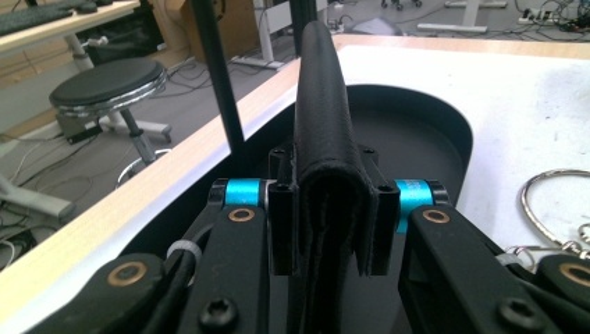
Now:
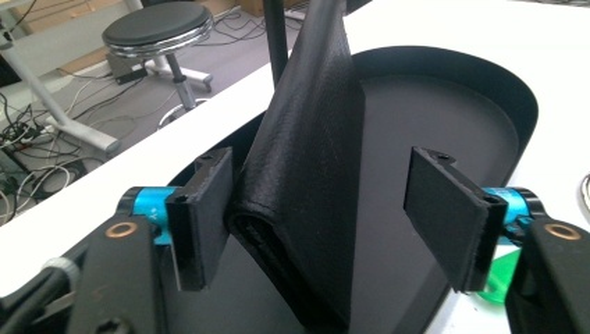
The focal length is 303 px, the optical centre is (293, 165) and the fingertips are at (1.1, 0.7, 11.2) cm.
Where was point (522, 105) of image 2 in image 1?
[459, 131]
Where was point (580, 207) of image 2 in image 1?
[522, 220]
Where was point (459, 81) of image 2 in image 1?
[404, 114]
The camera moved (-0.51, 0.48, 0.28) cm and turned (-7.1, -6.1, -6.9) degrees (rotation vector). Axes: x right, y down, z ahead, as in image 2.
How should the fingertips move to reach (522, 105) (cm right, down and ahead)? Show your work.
Same point in image 1: (459, 131)
Lens distortion: small
Corrected for the turn = (459, 131) rotated by (7.1, 6.1, 6.9) degrees = (513, 113)
Shift in x = 513 - 522 = -9 px, too small to triangulate
Depth by eye ≈ 21.5 cm
Right of the camera ≈ 16.5 cm
Down from the camera ≈ -4.4 cm
From the fingertips = (right, down, depth) - fingertips = (16.5, -4.4, 21.5) - (1.1, 0.7, 11.2) = (15.4, -5.1, 10.3) cm
Between the fingers? no
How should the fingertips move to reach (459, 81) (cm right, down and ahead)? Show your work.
Same point in image 1: (404, 114)
Lens distortion: small
Corrected for the turn = (404, 114) rotated by (7.1, 6.1, 6.9) degrees = (454, 88)
Shift in y = 88 - 81 = 7 px, too small to triangulate
Depth by eye ≈ 26.1 cm
Right of the camera ≈ 14.5 cm
Down from the camera ≈ -7.4 cm
From the fingertips = (right, down, depth) - fingertips = (14.5, -7.4, 26.1) - (1.1, 0.7, 11.2) = (13.4, -8.1, 14.9) cm
Between the fingers? no
